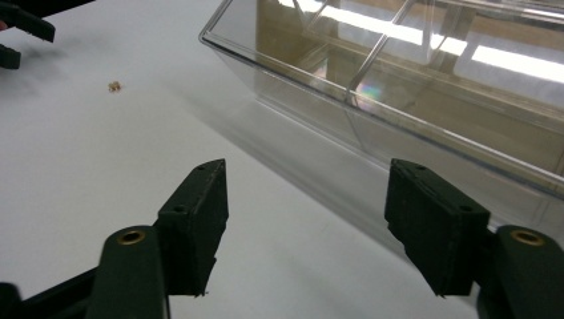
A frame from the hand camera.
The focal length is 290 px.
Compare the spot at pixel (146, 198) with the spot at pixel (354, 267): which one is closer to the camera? spot at pixel (354, 267)
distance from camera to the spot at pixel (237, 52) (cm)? 19.6
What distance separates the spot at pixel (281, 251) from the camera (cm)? 18.3
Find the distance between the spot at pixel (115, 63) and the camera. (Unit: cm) 36.7
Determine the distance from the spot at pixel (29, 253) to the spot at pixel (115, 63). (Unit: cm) 25.6
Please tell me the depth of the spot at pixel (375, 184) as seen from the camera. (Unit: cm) 21.0
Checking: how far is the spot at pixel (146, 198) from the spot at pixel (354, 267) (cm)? 15.7
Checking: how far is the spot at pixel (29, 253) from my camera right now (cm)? 19.7
